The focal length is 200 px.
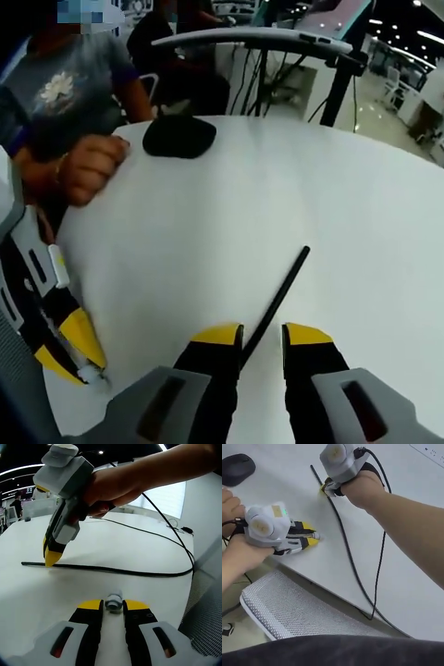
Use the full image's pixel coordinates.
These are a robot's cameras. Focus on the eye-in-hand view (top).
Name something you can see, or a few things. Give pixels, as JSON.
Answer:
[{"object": "cable", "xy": [278, 296]}]

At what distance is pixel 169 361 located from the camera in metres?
0.11

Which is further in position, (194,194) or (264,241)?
(194,194)

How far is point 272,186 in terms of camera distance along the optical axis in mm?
193

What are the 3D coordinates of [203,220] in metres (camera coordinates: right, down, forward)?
(-0.016, -0.001, 0.174)

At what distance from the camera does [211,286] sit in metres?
0.14

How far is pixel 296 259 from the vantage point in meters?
0.15

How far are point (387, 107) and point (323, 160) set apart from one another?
4299 mm

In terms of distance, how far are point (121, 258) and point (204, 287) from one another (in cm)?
8.1

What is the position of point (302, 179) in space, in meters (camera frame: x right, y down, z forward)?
(0.087, -0.047, 0.197)

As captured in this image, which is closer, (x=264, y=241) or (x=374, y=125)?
(x=264, y=241)

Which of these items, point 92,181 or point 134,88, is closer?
point 92,181

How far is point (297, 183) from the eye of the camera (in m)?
0.20

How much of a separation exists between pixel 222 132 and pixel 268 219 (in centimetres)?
14.8

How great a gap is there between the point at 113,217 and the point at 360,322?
0.822ft

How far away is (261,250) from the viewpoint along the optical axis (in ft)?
0.51

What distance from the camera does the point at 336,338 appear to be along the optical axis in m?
0.11

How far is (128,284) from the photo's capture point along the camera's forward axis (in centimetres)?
14.5
